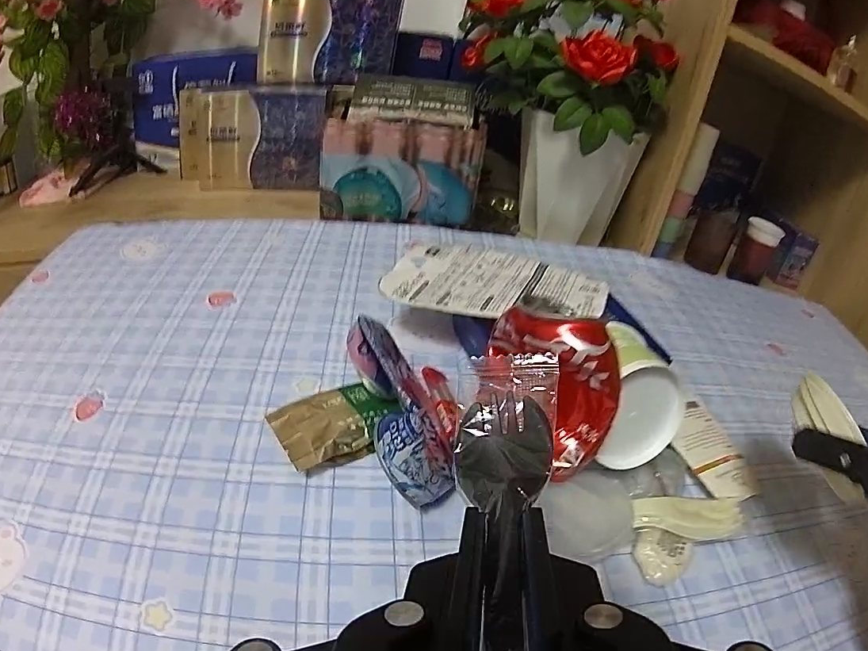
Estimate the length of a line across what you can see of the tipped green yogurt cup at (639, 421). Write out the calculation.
True size ≈ 7.8 cm
Edge pixels: (635, 467), (646, 344)
Apparent size = √((646 − 635)² + (467 − 344)²) = 123 px
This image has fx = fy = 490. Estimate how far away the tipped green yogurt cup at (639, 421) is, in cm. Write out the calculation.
Depth = focal length × true size / apparent size = 490 × 7.8 / 123 = 31.1 cm
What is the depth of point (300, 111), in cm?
58.0
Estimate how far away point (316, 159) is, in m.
0.637
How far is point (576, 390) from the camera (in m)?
0.264
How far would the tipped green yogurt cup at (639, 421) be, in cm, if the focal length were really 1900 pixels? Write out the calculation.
Depth = focal length × true size / apparent size = 1900 × 7.8 / 123 = 120.5 cm
